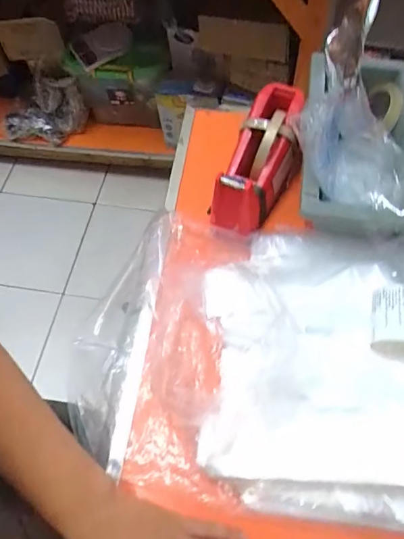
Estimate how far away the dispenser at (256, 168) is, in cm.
54.9
